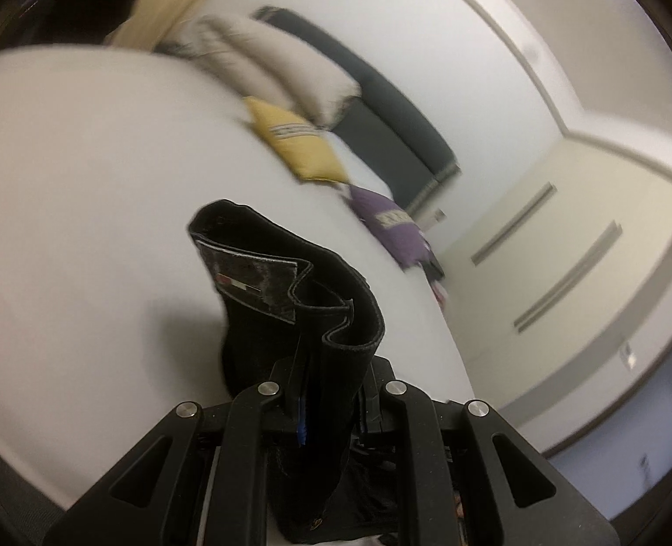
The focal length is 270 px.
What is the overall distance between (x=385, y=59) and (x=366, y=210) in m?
1.384

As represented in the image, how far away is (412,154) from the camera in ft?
6.016

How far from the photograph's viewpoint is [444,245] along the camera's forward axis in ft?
8.081

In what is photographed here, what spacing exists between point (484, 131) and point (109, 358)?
2556 mm

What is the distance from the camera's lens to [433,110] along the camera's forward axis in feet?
5.725

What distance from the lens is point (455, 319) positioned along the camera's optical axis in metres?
2.330

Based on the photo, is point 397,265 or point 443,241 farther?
point 443,241

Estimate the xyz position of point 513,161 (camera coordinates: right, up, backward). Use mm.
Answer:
(1647, 1031, -1951)

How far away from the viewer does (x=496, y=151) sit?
1908 millimetres

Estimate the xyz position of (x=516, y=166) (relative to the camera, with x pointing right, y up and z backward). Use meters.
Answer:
(1.692, 0.995, -1.978)

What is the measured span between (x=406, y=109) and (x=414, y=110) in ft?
0.251

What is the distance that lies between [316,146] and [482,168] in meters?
1.749

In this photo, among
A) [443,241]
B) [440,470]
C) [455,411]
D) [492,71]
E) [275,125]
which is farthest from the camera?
[443,241]

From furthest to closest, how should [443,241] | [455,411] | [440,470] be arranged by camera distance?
[443,241] → [455,411] → [440,470]

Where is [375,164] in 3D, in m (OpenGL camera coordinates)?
(0.289, 0.793, -1.856)

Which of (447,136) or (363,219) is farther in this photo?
(447,136)

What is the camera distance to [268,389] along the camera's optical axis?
76mm

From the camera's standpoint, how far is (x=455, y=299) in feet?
7.820

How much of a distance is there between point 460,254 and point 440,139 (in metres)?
1.158

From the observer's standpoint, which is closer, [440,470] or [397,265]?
[440,470]

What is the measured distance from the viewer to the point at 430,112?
1758mm

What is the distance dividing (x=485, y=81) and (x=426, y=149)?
90.1 cm

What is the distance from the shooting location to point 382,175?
6.218 ft
